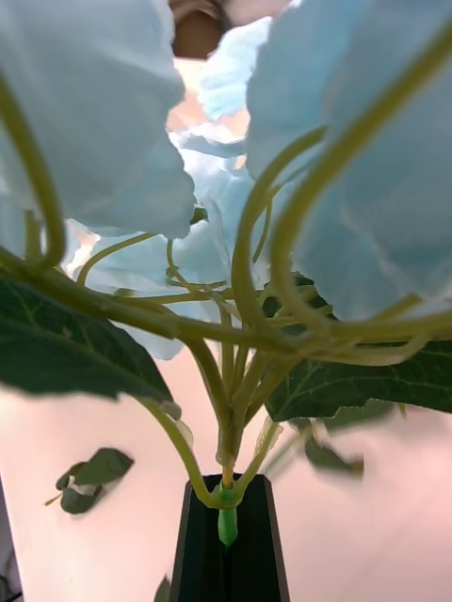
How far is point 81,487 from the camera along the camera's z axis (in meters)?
0.40

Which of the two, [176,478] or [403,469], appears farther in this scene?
[176,478]

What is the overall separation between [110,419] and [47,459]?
0.12 m

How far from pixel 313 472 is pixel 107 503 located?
23.9 centimetres

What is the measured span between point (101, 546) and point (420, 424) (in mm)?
339

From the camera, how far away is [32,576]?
16.57 inches

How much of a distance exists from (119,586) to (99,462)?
0.12 m

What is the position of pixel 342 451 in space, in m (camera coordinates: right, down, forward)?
(0.096, 0.119, 0.293)

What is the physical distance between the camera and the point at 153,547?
35.1 centimetres

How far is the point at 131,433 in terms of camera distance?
42.5cm

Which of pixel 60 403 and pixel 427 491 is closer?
pixel 427 491

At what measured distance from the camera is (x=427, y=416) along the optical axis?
27.0 centimetres

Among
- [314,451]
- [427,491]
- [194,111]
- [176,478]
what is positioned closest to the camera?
[427,491]

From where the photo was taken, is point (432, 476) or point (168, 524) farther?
point (168, 524)

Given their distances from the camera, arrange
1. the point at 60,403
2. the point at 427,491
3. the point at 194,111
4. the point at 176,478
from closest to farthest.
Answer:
the point at 427,491 → the point at 176,478 → the point at 60,403 → the point at 194,111

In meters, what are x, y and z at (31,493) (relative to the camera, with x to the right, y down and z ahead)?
(-0.248, 0.250, 0.479)

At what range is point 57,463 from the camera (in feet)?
1.55

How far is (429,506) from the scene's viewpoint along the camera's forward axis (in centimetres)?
24.9

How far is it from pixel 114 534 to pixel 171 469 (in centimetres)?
9.4

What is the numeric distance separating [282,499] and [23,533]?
1.179ft

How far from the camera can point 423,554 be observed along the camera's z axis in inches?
9.49

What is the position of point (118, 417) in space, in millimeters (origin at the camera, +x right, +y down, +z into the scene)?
(-125, 139, 447)

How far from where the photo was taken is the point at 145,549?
355 millimetres
